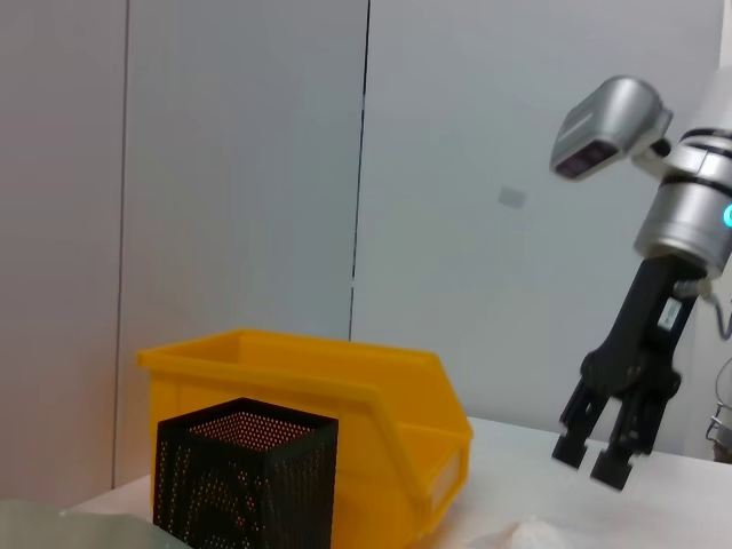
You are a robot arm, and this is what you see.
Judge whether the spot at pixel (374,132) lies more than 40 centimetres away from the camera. yep
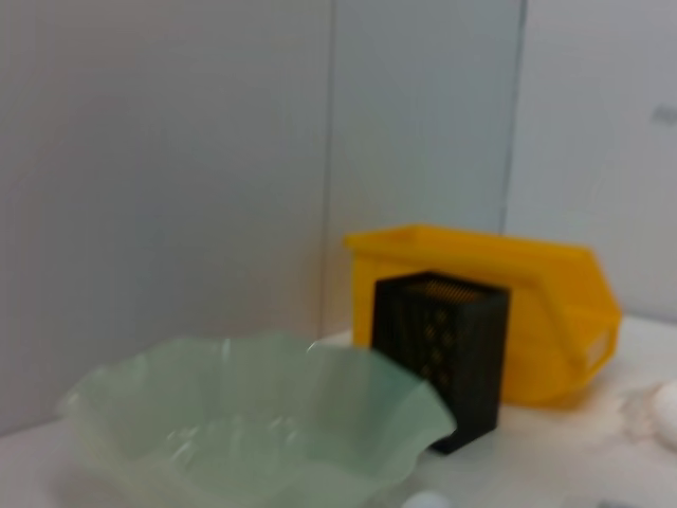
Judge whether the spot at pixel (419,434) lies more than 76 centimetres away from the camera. nope
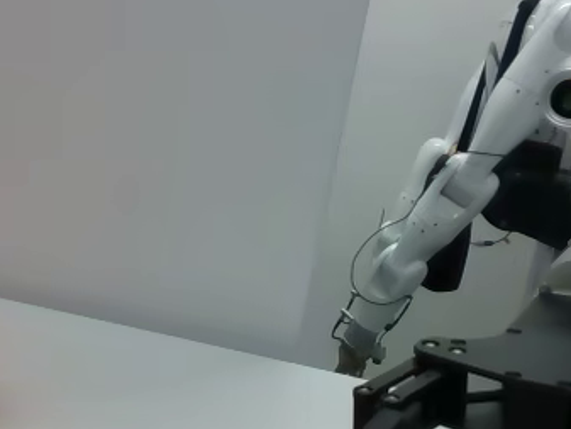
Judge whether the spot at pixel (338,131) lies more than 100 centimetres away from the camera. nope
